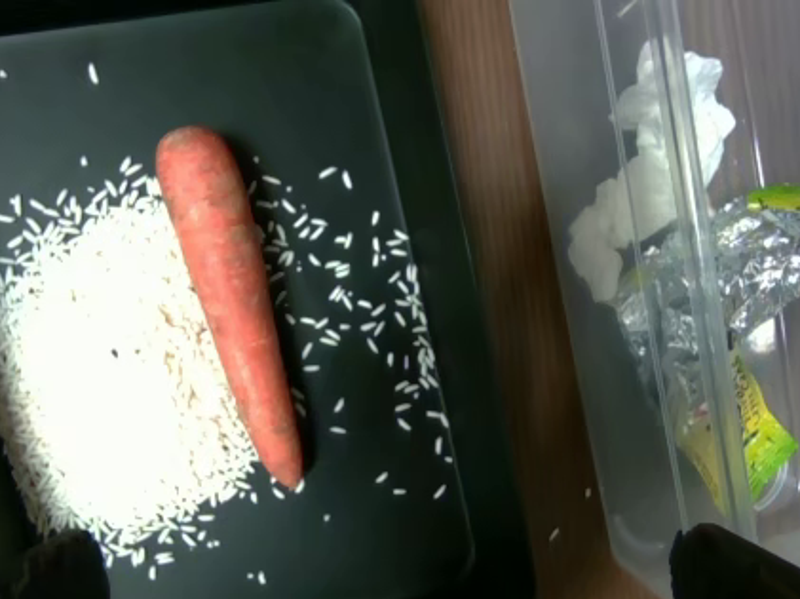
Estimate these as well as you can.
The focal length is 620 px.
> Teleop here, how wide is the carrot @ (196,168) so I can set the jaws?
2.3 cm
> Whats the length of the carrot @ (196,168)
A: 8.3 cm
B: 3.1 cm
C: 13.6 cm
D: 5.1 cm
C
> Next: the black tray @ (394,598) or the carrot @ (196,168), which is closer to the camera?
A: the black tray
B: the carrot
B
